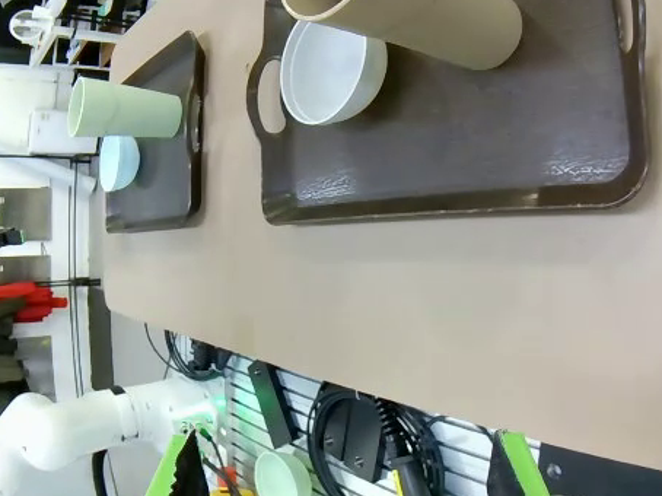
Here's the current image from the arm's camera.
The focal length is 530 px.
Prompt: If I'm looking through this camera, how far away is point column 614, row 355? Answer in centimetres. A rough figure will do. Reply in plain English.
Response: The estimated depth of point column 614, row 355 from the camera is 30 centimetres.

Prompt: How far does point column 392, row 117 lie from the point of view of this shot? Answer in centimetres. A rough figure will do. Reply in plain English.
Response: The distance from the camera to point column 392, row 117 is 44 centimetres.

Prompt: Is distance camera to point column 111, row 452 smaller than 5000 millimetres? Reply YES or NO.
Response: YES

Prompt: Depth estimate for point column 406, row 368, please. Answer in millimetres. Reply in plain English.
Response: From where the picture was taken, point column 406, row 368 is about 442 millimetres away.

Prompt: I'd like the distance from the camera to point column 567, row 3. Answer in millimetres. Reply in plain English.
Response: Point column 567, row 3 sits 318 millimetres from the camera.

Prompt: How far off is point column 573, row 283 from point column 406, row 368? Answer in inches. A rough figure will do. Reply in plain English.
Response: The real-world distance between point column 406, row 368 and point column 573, row 283 is approximately 7 inches.

